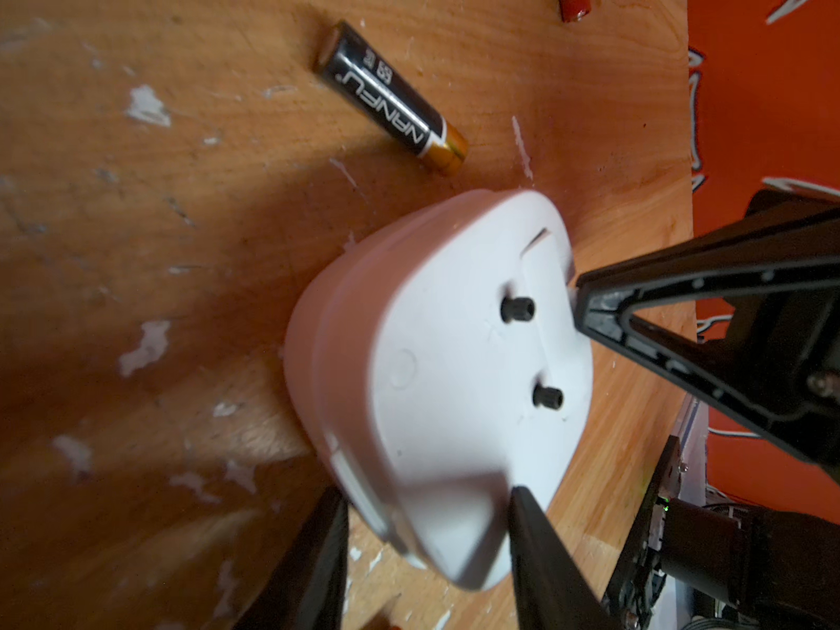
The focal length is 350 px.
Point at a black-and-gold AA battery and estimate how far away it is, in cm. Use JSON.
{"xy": [352, 66], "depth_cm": 8.8}
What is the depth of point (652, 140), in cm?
30.7
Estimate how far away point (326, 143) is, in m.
0.10
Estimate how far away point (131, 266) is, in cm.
6.9
